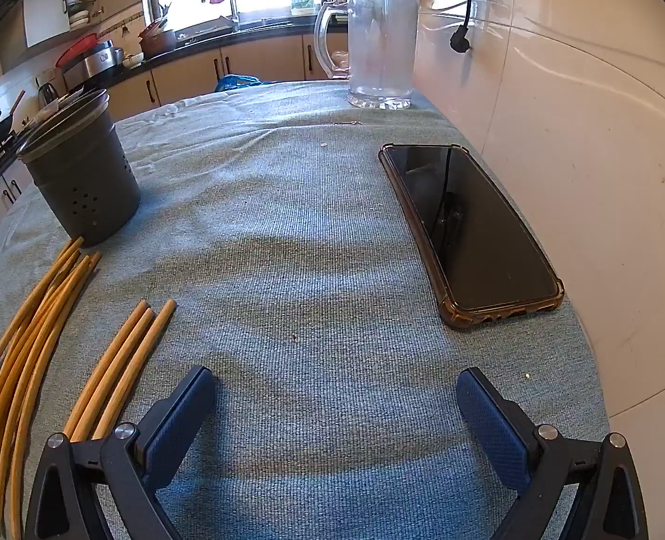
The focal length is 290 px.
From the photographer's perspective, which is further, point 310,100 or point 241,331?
point 310,100

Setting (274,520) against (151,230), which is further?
(151,230)

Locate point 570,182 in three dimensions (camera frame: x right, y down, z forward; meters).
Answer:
(0.271, -0.105, 0.236)

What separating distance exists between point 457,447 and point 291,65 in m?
1.402

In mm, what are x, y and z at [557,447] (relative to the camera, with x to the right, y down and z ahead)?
(62, 48, 50)

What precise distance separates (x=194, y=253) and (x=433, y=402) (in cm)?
14.7

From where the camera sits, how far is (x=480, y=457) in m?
0.086

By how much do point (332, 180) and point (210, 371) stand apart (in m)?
0.149

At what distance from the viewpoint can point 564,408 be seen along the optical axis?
3.64 inches

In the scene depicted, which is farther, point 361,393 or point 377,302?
point 377,302

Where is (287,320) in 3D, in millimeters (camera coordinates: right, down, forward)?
(-20, 23, 129)

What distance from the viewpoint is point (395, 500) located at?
0.258 feet

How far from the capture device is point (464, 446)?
3.55 inches

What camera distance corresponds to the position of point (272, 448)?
0.093m

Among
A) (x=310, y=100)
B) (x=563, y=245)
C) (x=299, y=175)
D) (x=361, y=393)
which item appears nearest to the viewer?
(x=361, y=393)

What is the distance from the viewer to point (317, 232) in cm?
16.5

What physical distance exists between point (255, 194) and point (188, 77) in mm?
1353

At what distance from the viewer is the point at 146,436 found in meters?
0.059

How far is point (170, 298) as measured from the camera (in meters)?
0.137

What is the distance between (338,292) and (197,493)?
112 mm

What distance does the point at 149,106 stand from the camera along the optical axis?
3.548ft

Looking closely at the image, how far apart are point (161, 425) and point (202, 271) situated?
0.096m

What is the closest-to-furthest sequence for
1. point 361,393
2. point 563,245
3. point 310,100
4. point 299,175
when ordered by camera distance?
point 361,393 < point 299,175 < point 563,245 < point 310,100
